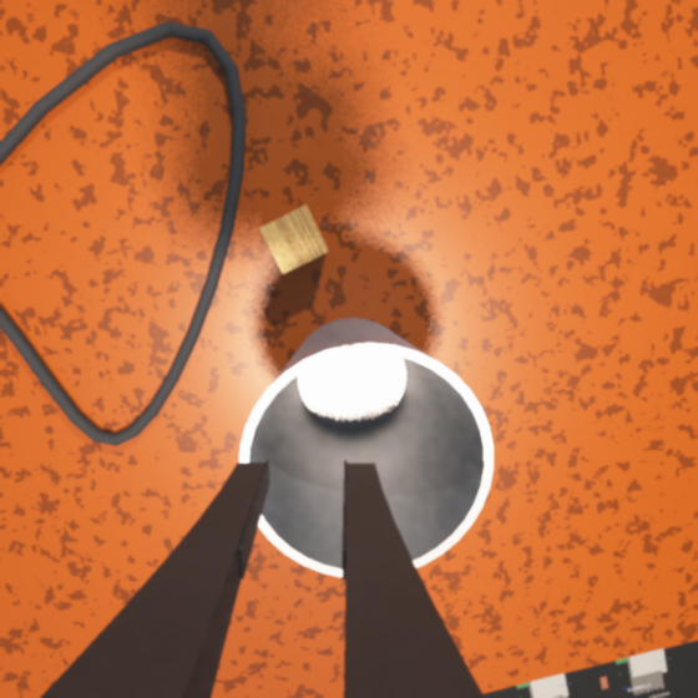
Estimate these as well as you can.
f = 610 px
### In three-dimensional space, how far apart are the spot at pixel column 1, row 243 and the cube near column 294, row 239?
142 mm

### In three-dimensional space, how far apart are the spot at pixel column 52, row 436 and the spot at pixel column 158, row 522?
71 mm

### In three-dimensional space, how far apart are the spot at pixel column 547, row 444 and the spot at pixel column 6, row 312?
285 mm

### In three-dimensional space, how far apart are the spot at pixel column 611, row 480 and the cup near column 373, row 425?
138 mm

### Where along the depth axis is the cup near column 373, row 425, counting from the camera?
316 mm

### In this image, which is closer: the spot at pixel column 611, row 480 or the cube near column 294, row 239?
the cube near column 294, row 239

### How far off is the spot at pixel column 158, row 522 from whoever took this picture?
330 mm

